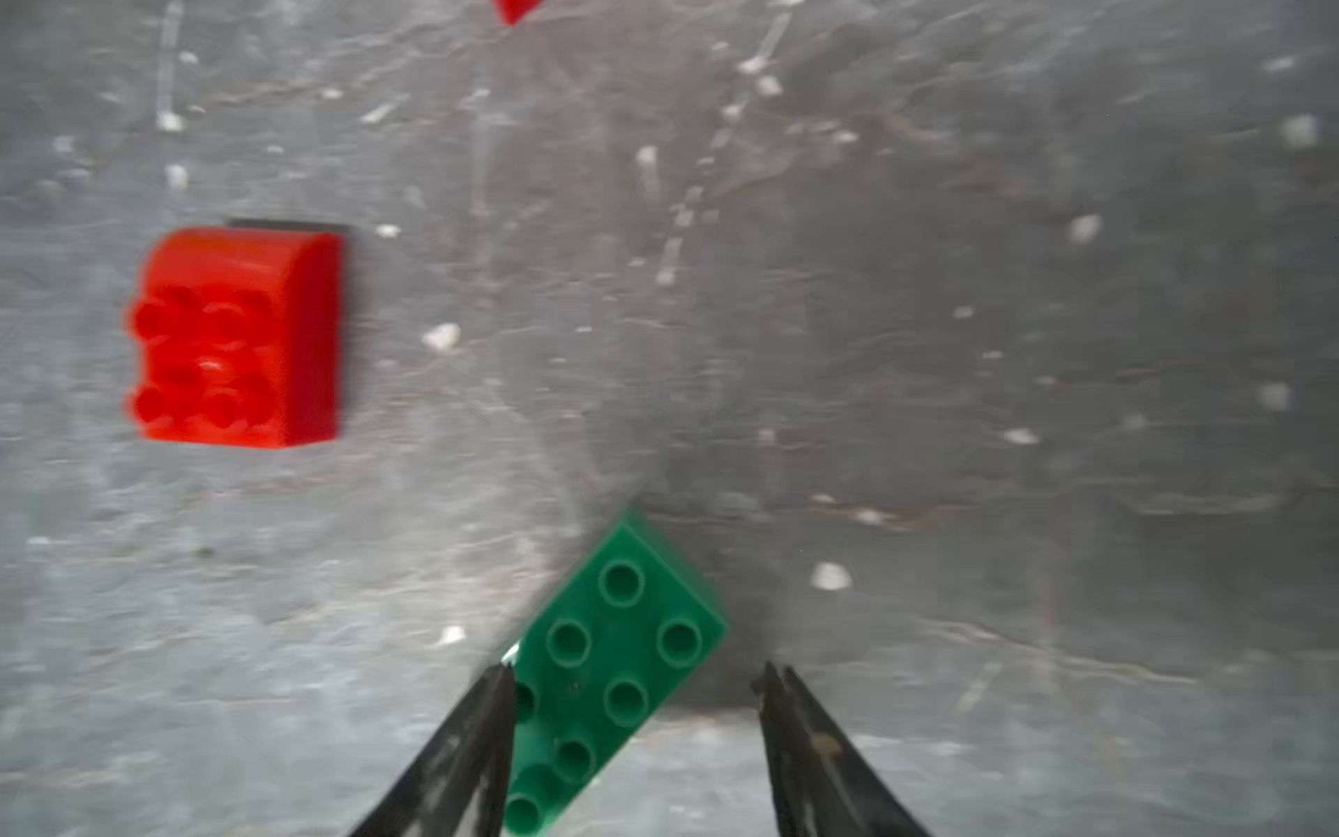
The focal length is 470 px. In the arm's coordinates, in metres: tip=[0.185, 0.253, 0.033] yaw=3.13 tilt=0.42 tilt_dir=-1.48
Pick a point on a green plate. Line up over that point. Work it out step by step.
Green plate: at (615, 651)
Going straight down, the gripper lands at: (648, 683)
Offset right in the picture ≈ -0.007 m
Offset up in the picture ≈ 0.005 m
Picture right, in the arm's axes = (cos(yaw), sin(yaw)) = (cos(3.13), sin(3.13)) = (-1.000, 0.012)
Picture up, in the arm's axes = (-sin(yaw), cos(yaw)) = (-0.012, -1.000)
Move = offset right · picture right + offset up · picture up = -0.007 · (-1.000, 0.012) + 0.005 · (-0.012, -1.000) = (0.007, -0.005) m
Target = tip + move = (0.185, 0.253) + (0.007, -0.005) = (0.192, 0.248) m
Distance to move = √(0.007² + (-0.005)²) = 0.009 m
Already lined up (within 0.02 m)? 0.009 < 0.02, so yes
